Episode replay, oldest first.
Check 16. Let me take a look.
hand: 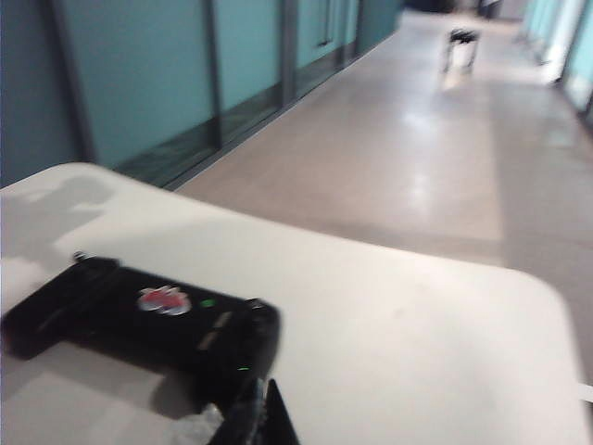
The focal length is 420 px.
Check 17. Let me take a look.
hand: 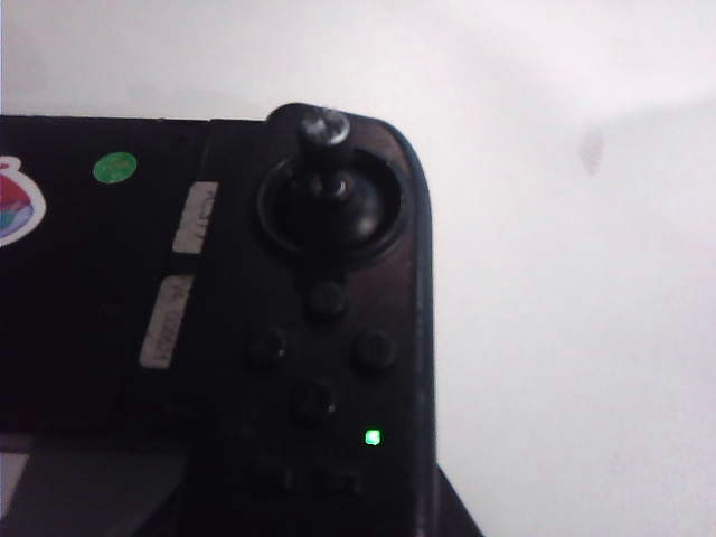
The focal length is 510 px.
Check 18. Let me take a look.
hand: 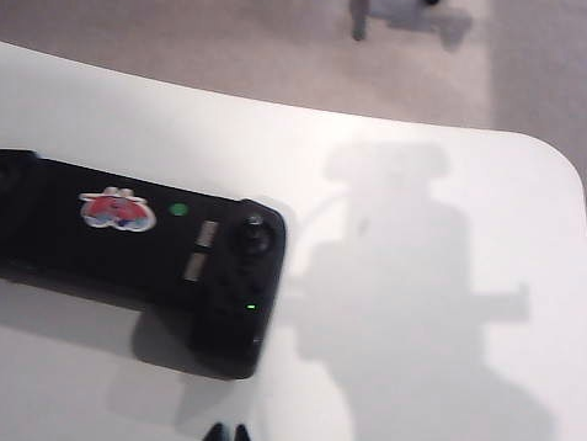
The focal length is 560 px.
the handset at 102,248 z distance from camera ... 34 cm
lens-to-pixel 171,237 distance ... 35 cm
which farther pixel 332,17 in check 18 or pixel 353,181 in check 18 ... Pixel 332,17 in check 18
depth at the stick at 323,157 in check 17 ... 8 cm
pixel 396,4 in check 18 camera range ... 179 cm
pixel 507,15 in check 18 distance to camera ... 179 cm
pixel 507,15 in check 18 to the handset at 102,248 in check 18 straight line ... 178 cm
